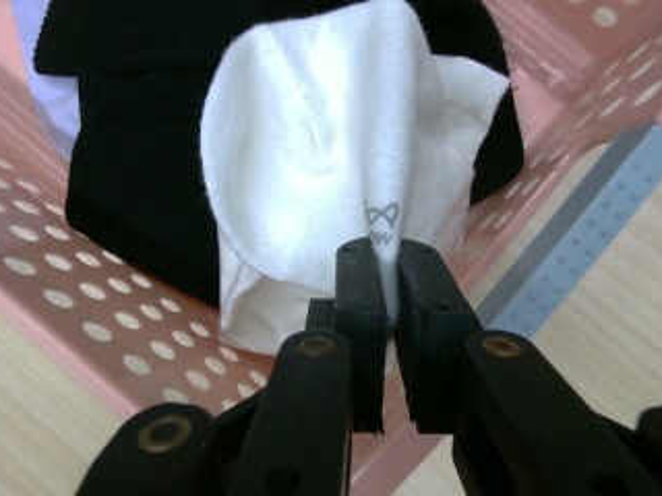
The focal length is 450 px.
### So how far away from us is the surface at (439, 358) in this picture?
About 7.8 centimetres.

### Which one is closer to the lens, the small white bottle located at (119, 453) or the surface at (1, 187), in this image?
Small white bottle not found.

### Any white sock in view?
Yep.

